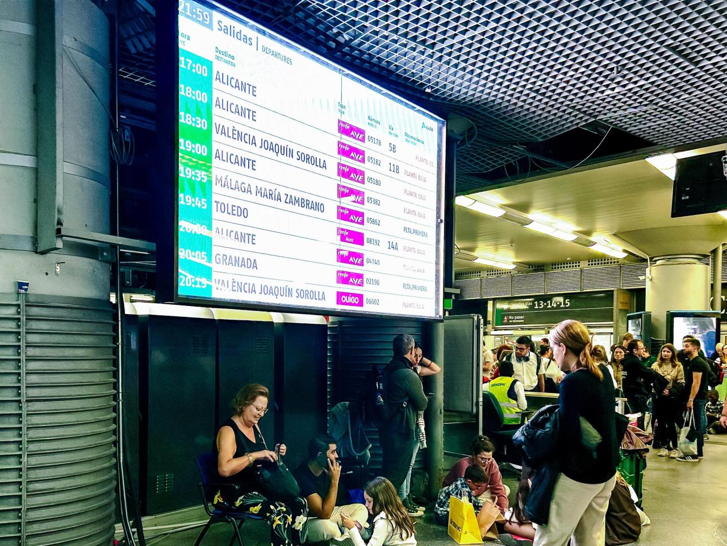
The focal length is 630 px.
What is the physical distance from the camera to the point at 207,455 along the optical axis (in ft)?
11.4

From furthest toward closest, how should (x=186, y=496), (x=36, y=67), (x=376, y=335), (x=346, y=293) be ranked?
(x=376, y=335)
(x=186, y=496)
(x=346, y=293)
(x=36, y=67)

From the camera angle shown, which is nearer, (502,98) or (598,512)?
(598,512)

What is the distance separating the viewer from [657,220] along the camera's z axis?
12.3 m

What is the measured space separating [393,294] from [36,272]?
2.28 m

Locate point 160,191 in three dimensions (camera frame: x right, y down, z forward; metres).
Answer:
(-0.96, -0.38, 2.92)

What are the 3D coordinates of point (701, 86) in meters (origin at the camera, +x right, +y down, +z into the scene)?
(2.40, -1.32, 4.54)

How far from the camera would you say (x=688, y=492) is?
20.8 feet

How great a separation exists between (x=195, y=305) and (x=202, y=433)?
205 cm

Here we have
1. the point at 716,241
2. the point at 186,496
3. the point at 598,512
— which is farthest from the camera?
the point at 716,241

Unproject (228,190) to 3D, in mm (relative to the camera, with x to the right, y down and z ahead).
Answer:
(-680, -413, 3134)

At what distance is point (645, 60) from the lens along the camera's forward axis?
13.6 ft

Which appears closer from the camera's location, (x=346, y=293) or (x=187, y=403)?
(x=346, y=293)

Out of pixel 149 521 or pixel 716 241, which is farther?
pixel 716 241

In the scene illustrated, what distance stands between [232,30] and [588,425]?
2.62 meters

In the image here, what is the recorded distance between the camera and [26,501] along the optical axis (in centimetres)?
254

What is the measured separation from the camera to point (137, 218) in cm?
347

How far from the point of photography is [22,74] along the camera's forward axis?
2.64 meters

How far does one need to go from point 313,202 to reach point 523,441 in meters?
1.72

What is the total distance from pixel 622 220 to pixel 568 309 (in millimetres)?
6378

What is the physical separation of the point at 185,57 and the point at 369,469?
3509 millimetres

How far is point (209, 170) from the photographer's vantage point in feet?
9.99

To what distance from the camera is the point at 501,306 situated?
806 inches
